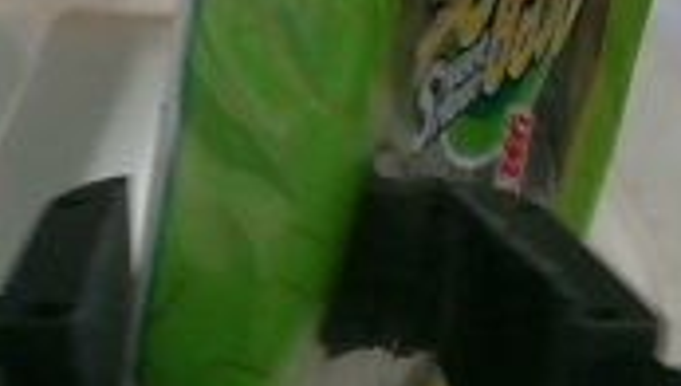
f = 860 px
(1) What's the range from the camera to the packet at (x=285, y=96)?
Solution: It's roughly 8.7 centimeters from the lens.
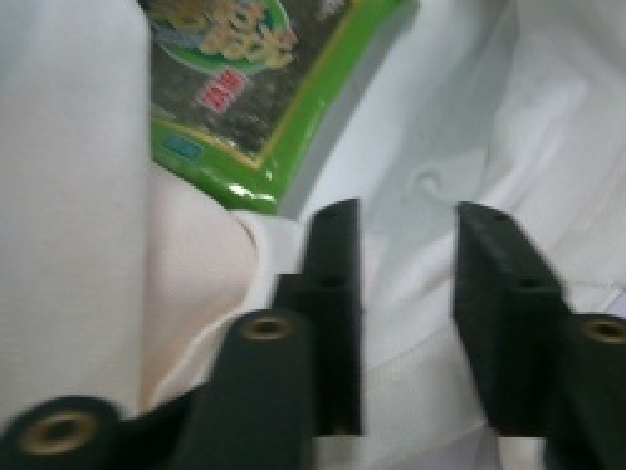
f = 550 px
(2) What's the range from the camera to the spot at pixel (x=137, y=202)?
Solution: It's roughly 13.1 centimeters from the lens.
